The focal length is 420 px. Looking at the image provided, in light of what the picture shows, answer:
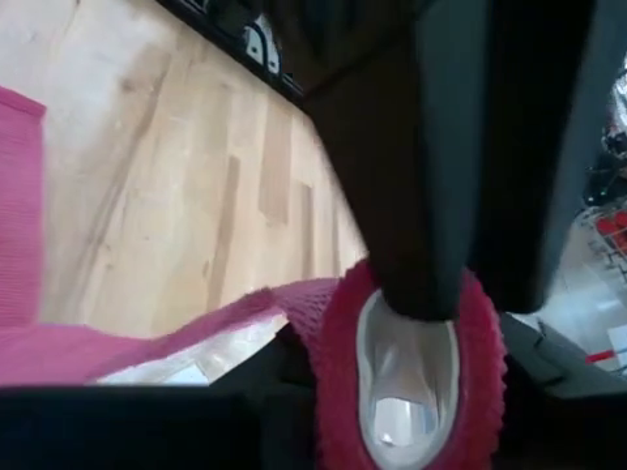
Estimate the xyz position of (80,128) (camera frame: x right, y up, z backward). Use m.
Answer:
(-0.199, 0.091, -0.381)

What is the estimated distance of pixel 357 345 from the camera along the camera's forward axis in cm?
6.7

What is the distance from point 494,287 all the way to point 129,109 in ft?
1.412

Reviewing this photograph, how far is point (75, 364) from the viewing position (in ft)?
0.952

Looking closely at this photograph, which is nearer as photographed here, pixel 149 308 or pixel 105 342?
pixel 105 342

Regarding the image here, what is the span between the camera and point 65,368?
0.934 ft

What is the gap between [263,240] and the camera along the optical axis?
477 mm

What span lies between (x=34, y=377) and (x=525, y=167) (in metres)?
0.307

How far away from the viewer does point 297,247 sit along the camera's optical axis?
511 mm

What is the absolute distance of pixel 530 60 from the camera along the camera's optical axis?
0.197 ft

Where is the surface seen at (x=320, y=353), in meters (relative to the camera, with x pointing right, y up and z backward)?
(0.001, -0.019, -0.068)

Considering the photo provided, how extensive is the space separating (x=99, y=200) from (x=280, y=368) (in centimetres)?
34.8

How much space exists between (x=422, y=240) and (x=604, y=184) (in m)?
3.918

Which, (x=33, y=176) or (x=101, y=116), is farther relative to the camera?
(x=101, y=116)

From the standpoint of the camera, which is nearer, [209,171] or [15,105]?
[15,105]

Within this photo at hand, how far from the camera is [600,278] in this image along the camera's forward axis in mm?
3681

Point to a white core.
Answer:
[409, 372]

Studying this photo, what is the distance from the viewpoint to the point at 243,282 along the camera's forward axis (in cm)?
43.1
